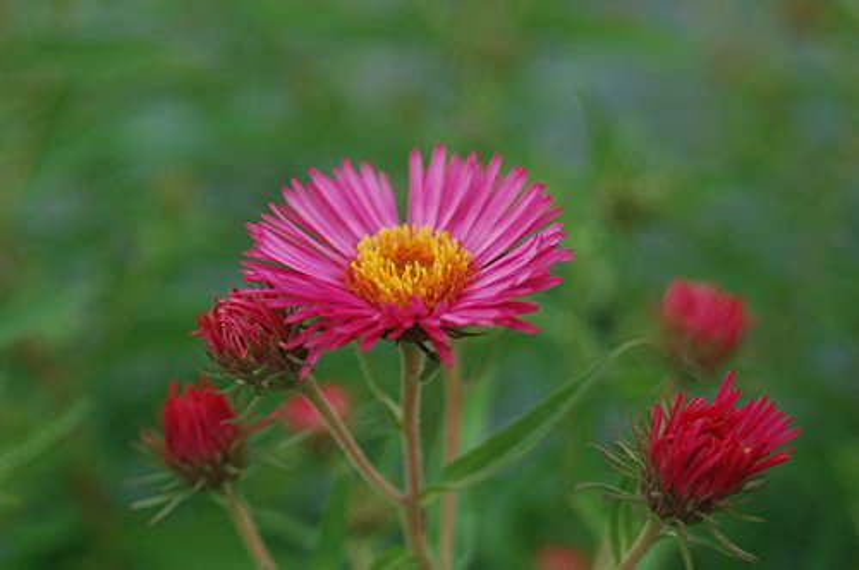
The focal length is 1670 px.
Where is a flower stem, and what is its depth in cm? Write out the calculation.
Location: (349, 443)
Edges: (304, 380), (397, 503)
Size in the image = √((397 − 304)² + (503 − 380)²) = 154 px
Real size ≈ 1.9 cm
Distance from the camera = focal length × real size / size in the image = 1670 × 1.9 / 154 = 20.6 cm
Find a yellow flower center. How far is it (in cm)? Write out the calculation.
Location: (409, 266)
Edges: (347, 270), (469, 263)
Size in the image = √((469 − 347)² + (270 − 263)²) = 122 px
Real size ≈ 1.6 cm
Distance from the camera = focal length × real size / size in the image = 1670 × 1.6 / 122 = 21.9 cm
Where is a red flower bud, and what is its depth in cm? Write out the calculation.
Location: (708, 452)
Edges: (639, 490), (780, 412)
Size in the image = √((780 − 639)² + (490 − 412)²) = 161 px
Real size ≈ 1.9 cm
Distance from the camera = focal length × real size / size in the image = 1670 × 1.9 / 161 = 19.7 cm
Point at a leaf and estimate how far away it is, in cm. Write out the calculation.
Location: (521, 431)
Edges: (428, 493), (641, 342)
Size in the image = √((641 − 428)² + (493 − 342)²) = 261 px
Real size ≈ 3.2 cm
Distance from the camera = focal length × real size / size in the image = 1670 × 3.2 / 261 = 20.5 cm
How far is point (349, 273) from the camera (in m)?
0.219
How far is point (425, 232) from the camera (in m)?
0.225
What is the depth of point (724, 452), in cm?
19.1
